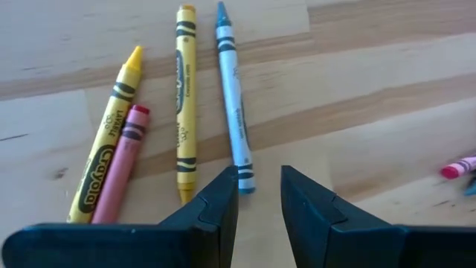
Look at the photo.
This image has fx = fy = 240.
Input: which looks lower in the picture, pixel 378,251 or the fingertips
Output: In the picture, pixel 378,251 appears lower than the fingertips.
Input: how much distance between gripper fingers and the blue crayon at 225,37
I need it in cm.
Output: Close to 7 centimetres.
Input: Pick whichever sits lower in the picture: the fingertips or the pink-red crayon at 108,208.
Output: The pink-red crayon at 108,208 is lower in the picture.
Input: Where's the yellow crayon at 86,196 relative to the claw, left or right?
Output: That's left.
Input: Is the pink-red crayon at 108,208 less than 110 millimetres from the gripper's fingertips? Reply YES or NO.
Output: YES
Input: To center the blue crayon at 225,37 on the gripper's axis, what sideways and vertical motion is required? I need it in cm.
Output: You'd move 2 centimetres left and 6 centimetres up.
